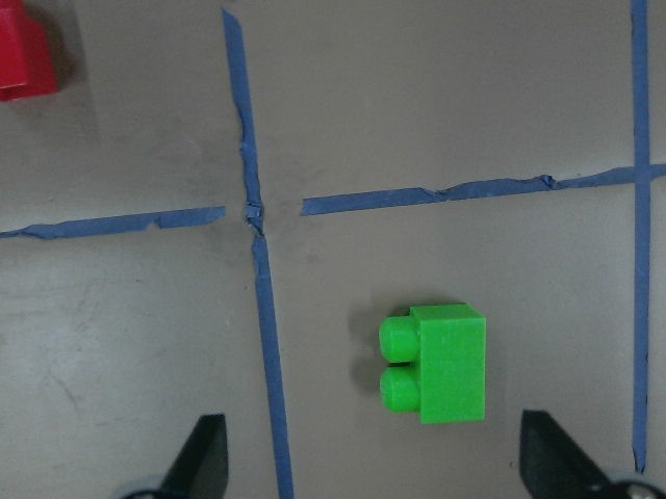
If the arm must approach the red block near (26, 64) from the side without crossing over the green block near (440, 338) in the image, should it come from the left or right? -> left
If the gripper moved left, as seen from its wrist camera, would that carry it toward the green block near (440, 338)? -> no
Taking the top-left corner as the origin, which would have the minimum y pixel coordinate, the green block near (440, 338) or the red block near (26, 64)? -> the red block
